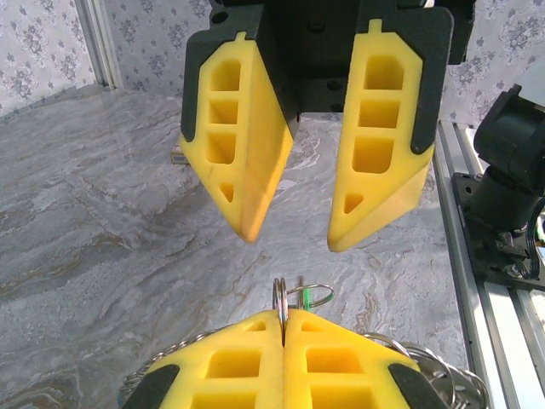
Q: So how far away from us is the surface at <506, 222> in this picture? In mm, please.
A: Its depth is about 365 millimetres.
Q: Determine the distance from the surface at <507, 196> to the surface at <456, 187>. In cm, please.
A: Estimated: 9.9 centimetres.
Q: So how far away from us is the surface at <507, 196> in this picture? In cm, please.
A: Roughly 35.1 centimetres from the viewpoint.
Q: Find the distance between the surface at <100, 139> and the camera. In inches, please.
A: Around 20.7 inches.
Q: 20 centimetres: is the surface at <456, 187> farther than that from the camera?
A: yes
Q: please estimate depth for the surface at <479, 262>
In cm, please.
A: Depth: 34.2 centimetres.
